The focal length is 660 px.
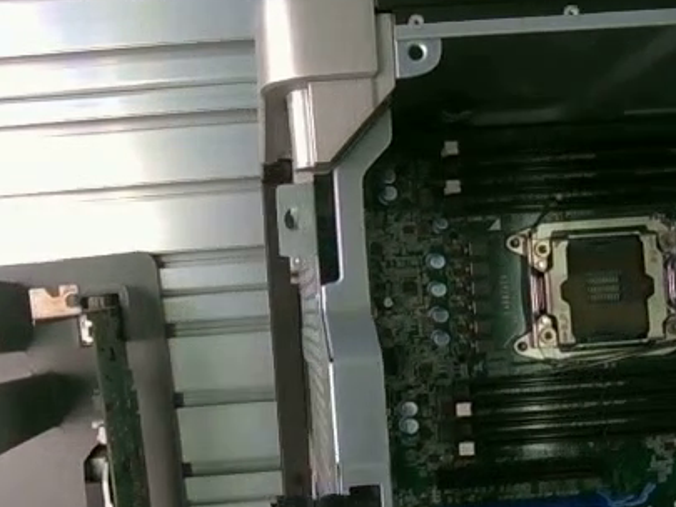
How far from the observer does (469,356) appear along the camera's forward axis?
1.182ft

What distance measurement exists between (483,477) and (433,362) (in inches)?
2.65

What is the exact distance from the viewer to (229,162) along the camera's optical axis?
37.5 cm

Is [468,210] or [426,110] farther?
[468,210]

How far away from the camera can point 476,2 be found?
219 mm

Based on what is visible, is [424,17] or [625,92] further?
[625,92]

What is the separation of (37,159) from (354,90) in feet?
0.757

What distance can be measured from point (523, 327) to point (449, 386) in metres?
0.051

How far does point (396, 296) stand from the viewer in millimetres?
359

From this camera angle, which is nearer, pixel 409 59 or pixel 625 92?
pixel 409 59

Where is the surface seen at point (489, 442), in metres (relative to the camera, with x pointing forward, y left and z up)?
(0.355, -0.081, -0.102)

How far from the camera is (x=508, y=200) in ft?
1.209

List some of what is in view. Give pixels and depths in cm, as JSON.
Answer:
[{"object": "processor socket", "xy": [603, 281], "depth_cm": 36.9}]

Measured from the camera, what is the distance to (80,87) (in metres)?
0.370

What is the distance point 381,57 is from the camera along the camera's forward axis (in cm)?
21.6

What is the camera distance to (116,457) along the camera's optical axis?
0.279m

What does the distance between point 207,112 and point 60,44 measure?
0.305ft

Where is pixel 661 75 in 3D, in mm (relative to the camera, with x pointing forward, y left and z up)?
(315, -145, 79)
